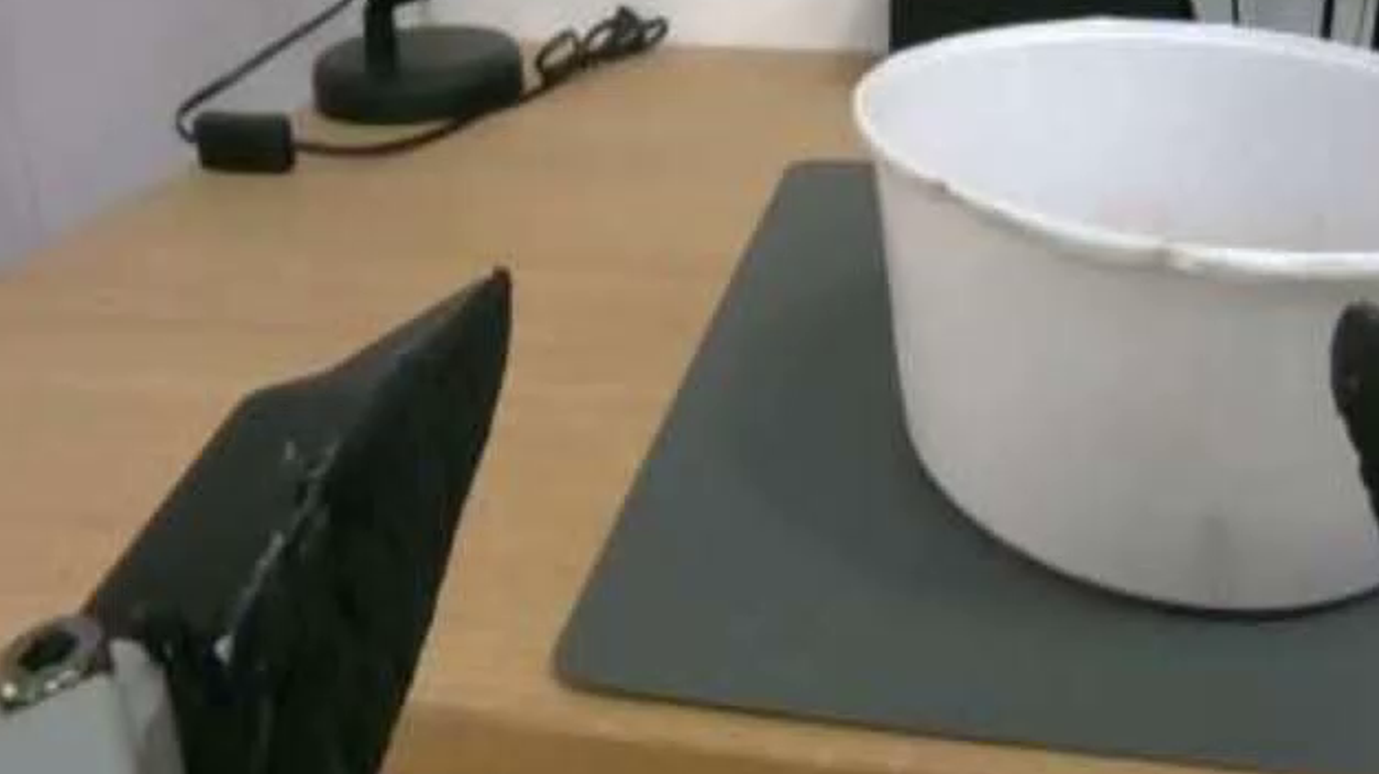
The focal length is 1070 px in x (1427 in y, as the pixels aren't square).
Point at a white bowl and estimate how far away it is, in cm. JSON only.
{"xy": [1133, 339], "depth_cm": 28.2}
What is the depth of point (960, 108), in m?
0.439
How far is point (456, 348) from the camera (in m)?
0.113
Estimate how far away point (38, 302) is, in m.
0.510
